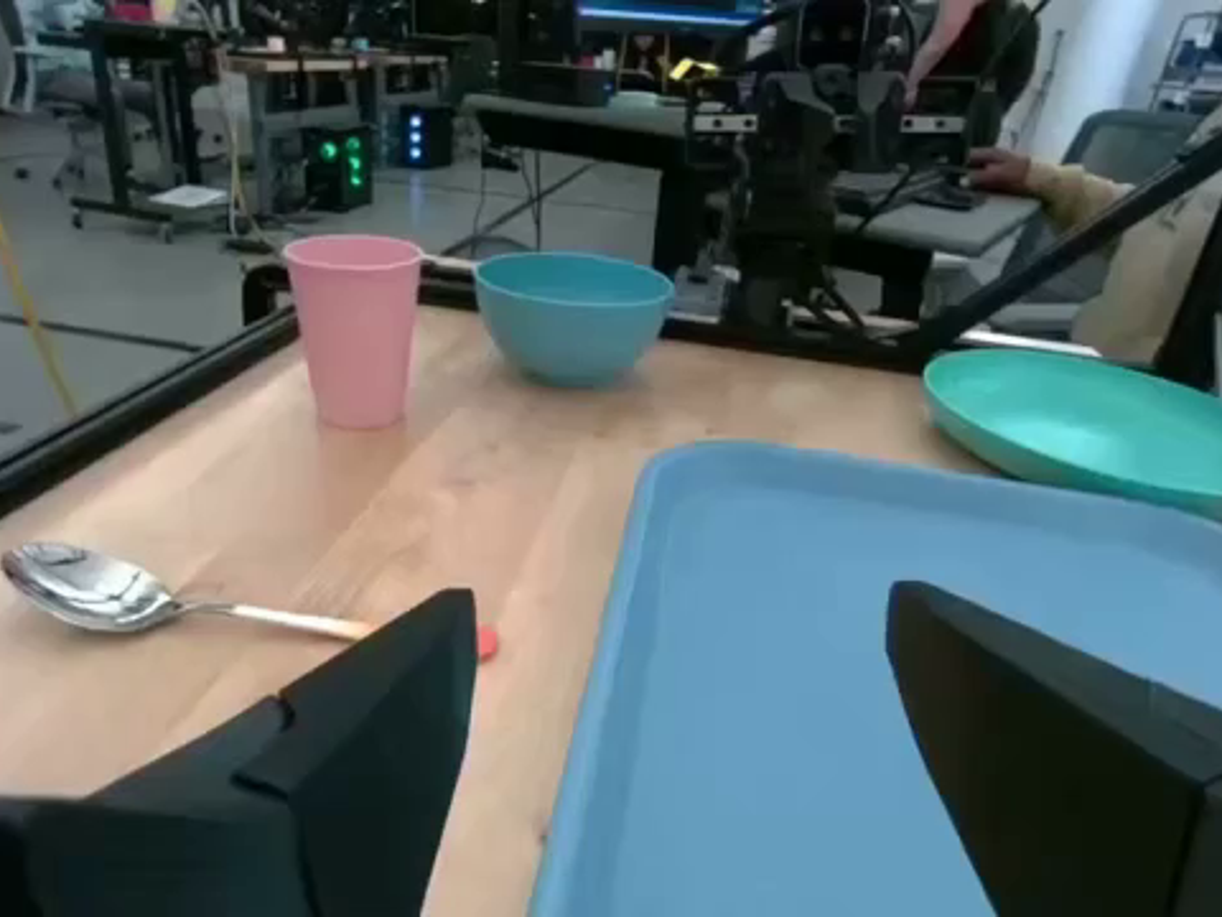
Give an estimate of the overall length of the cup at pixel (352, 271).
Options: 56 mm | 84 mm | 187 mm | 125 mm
125 mm
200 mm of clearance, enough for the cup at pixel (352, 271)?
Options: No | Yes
Yes
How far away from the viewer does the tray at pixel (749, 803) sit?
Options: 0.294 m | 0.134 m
0.294 m
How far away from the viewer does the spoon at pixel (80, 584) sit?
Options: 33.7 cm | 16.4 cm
33.7 cm
